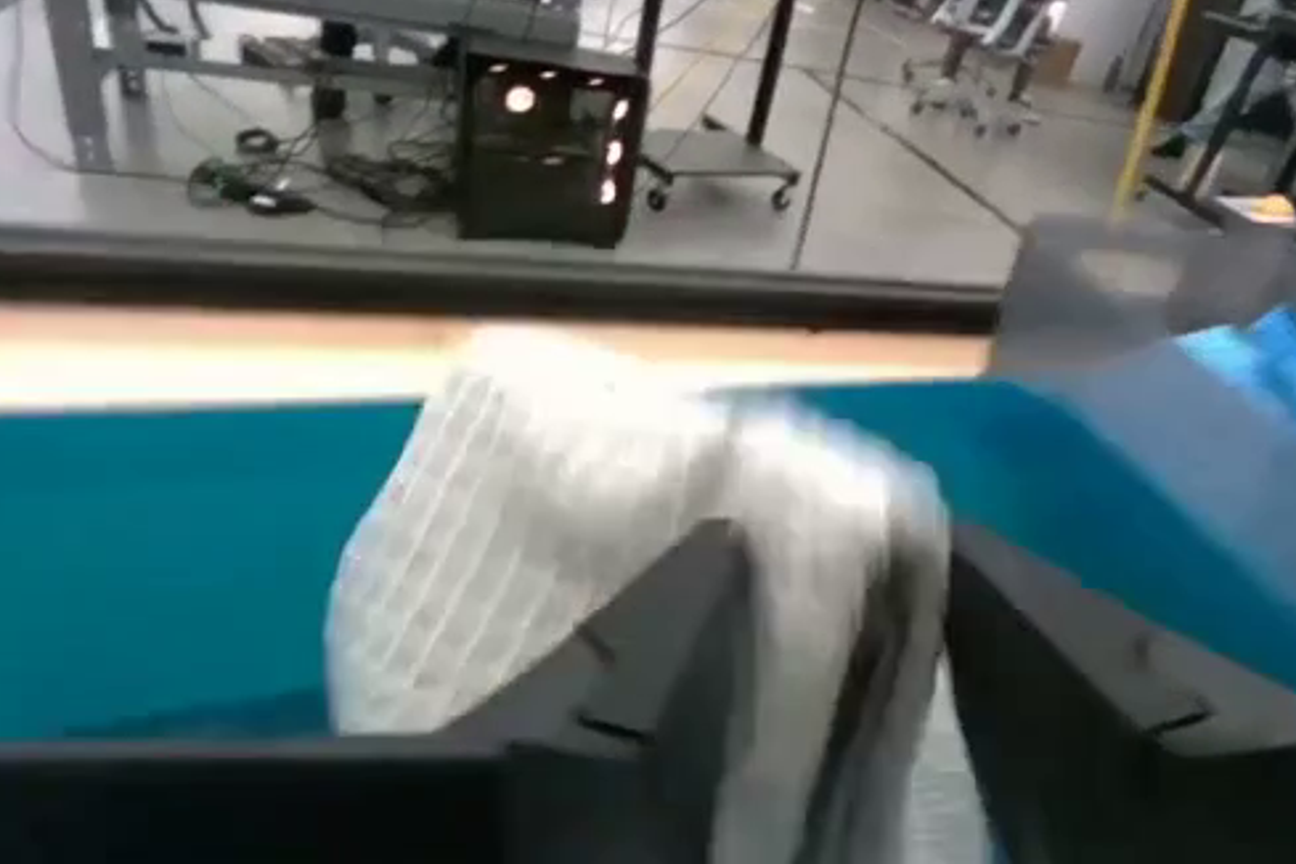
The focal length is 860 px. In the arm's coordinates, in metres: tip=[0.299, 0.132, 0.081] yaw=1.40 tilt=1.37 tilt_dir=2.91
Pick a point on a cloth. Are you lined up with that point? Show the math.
Cloth: pixel (568, 465)
Going straight down, the gripper lands at: (828, 545)
Offset right in the image ≈ -0.035 m
Offset up in the image ≈ 0.012 m
Image right, in the arm's axes = (cos(yaw), sin(yaw)) = (cos(1.40), sin(1.40)) = (0.170, 0.985)
Image up, in the arm's axes = (-sin(yaw), cos(yaw)) = (-0.985, 0.170)
Move = offset right · image right + offset up · image up = -0.035 · (0.170, 0.985) + 0.012 · (-0.985, 0.170) = (-0.018, -0.032) m
Target = tip + move = (0.299, 0.132) + (-0.018, -0.032) = (0.281, 0.100) m
Distance to move = √((-0.018)² + (-0.032)²) = 0.037 m
Lined up (within 0.02 m)? 0.037 ≥ 0.02, so no
